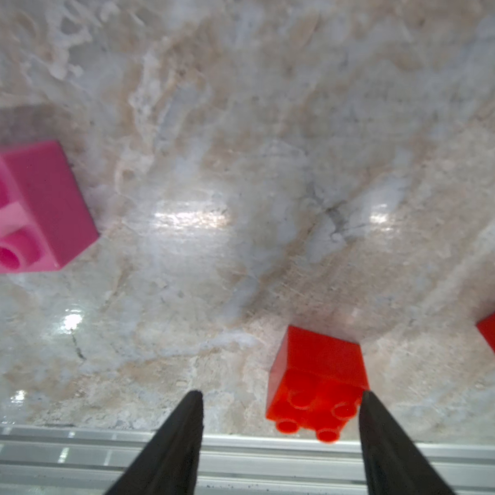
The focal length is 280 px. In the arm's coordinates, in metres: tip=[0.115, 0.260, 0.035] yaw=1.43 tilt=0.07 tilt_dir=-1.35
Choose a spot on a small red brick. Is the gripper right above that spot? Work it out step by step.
Small red brick: pixel (316, 382)
Spot straight below the gripper: (288, 395)
Gap right in the picture ≈ 0.009 m
Gap up in the picture ≈ 0.004 m
Picture right, in the arm's axes = (cos(yaw), sin(yaw)) = (cos(1.43), sin(1.43)) = (0.140, 0.990)
Picture up, in the arm's axes = (-sin(yaw), cos(yaw)) = (-0.990, 0.140)
Move = gap right × picture right + gap up × picture up = 0.009 × (0.140, 0.990) + 0.004 × (-0.990, 0.140) = (-0.003, 0.009) m
Target = tip + move = (0.115, 0.260) + (-0.003, 0.009) = (0.112, 0.269) m
Distance to move = √((-0.003)² + 0.009²) = 0.009 m
Lined up (within 0.02 m)? 0.009 < 0.02, so yes
